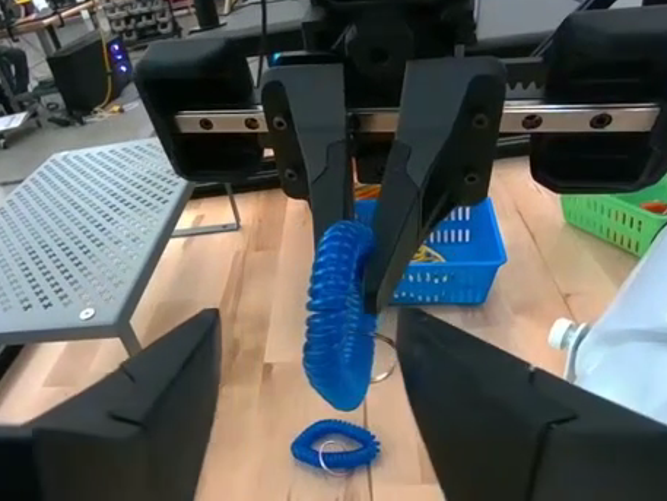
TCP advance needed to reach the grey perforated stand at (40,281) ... 222 mm
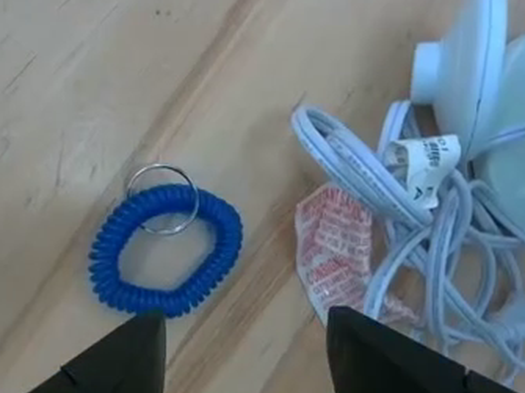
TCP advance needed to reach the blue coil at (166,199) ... 66 mm
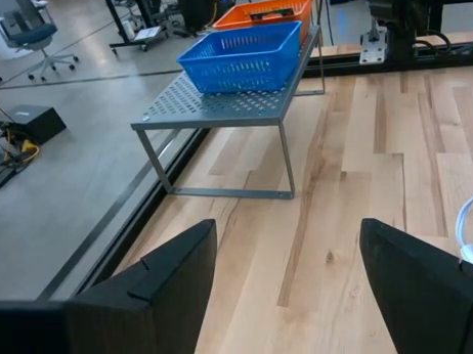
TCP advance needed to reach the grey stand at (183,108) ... 361 mm
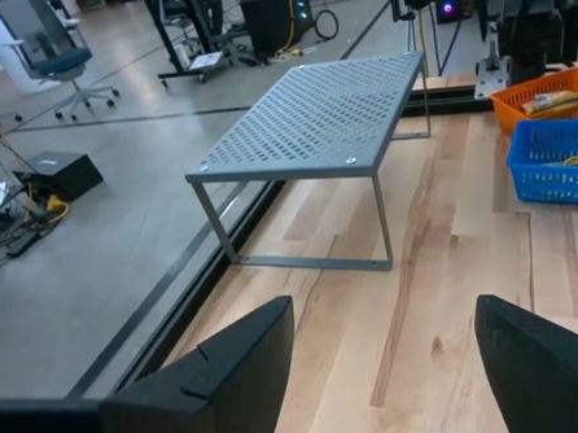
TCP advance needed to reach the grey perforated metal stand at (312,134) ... 381 mm
